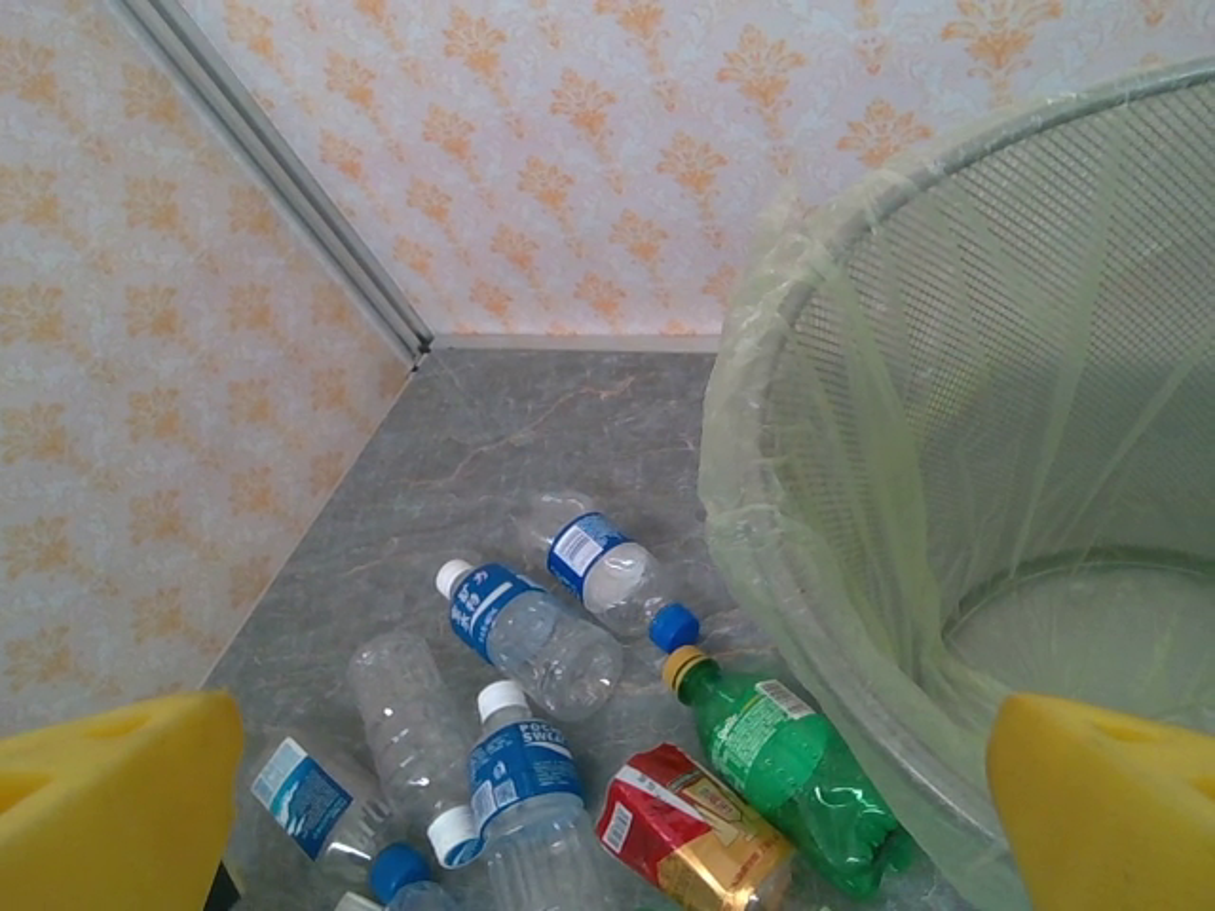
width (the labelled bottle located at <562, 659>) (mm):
58
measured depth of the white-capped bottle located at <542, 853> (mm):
396
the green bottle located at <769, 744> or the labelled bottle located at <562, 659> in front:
green bottle
